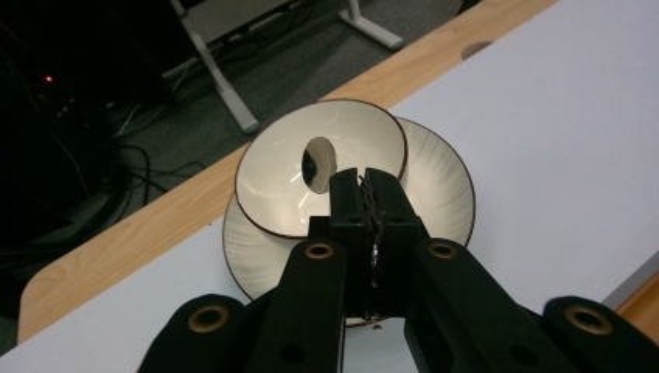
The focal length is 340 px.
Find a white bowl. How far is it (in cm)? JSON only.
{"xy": [348, 134], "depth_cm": 25.3}
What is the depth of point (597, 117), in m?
0.272
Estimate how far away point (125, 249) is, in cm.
33.8
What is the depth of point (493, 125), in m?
0.294
